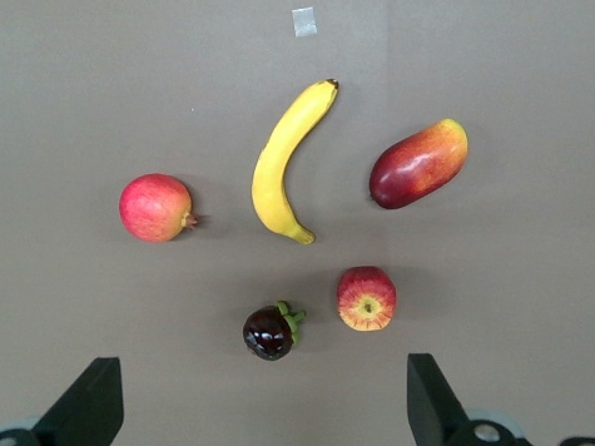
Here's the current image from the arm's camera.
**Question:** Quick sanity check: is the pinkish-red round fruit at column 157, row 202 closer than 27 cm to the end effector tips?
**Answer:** no

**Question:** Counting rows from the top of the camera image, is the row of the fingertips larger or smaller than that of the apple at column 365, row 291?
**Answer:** larger

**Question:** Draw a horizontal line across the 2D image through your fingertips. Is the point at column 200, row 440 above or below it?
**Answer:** below

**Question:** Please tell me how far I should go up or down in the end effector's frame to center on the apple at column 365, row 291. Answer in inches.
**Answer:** down: 3.4 in

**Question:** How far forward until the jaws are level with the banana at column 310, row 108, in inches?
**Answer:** about 14.5 in

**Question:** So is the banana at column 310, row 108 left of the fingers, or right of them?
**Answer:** right

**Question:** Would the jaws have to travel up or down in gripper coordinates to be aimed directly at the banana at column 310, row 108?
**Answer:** up

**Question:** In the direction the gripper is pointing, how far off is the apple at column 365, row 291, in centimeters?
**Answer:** about 35.6 cm

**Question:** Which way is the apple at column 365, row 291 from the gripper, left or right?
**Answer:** right

